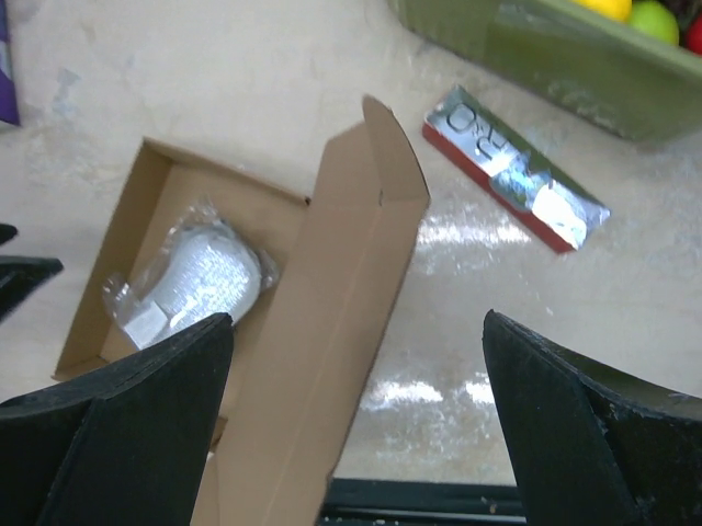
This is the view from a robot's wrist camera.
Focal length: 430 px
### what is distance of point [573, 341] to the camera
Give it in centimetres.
~42.1 cm

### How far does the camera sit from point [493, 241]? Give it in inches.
~17.1 in

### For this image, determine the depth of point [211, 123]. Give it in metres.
~0.481 m

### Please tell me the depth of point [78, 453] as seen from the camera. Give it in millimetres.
~68 mm

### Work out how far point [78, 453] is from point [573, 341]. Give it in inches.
~17.2 in

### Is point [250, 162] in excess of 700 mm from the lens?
no

